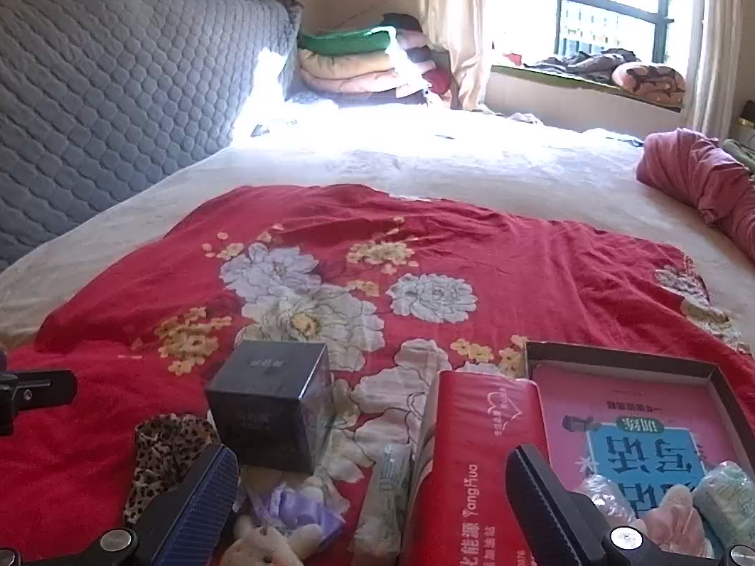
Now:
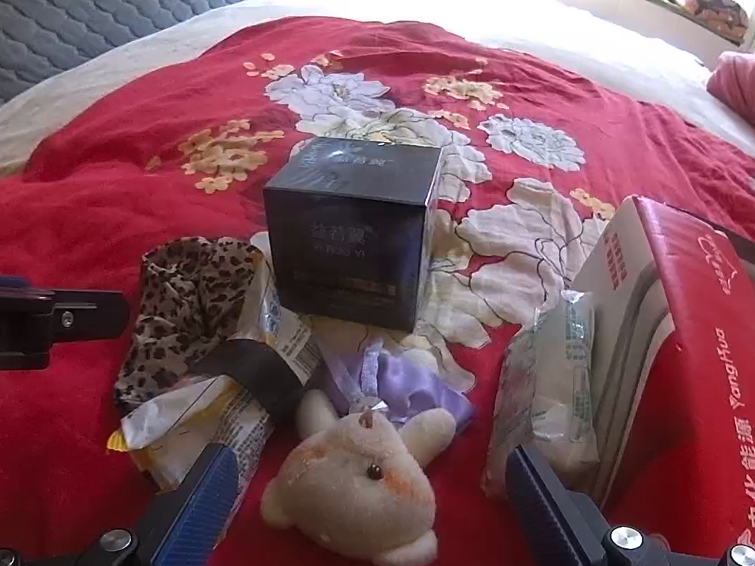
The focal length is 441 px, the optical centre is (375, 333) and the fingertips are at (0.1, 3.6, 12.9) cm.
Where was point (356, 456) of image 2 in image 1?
[257, 550]
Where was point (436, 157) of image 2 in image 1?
[321, 350]
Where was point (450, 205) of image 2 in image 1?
[348, 374]
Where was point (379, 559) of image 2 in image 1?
out of view
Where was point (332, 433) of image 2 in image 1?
[245, 538]
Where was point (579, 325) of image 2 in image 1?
[390, 468]
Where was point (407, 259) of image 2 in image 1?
[301, 428]
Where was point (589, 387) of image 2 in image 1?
[395, 507]
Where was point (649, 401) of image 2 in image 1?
[414, 515]
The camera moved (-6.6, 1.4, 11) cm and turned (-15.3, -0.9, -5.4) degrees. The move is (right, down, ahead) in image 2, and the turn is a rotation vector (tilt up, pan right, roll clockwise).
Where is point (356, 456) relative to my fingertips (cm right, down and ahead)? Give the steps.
In image 1: (257, 550)
Lens distortion: too large to triangulate
Depth by eye ≈ 13.7 cm
Right of the camera = (x − centre x) × depth / focal length = (356 − 375) × 13.7 / 441 = -0.6 cm
Down from the camera = (y − centre y) × depth / focal length = (456 − 333) × 13.7 / 441 = 3.8 cm
From the fingertips = (right, down, depth) − fingertips = (-0.6, 3.8, 13.7) − (0.1, 3.6, 12.9) = (-0.7, 0.2, 0.8) cm
If I closed now, would that point be between the fingertips? maybe
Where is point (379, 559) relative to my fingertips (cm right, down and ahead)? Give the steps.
In image 1: out of view, so can't triangulate
Depth by eye ≈ 13.0 cm
Right of the camera ≈ 0.1 cm
Down from the camera ≈ 7.3 cm
From the fingertips = (right, down, depth) − fingertips = (0.1, 7.3, 13.0) − (0.1, 3.6, 12.9) = (0.0, 3.7, 0.1) cm
If I closed now, would that point be between the fingertips? no
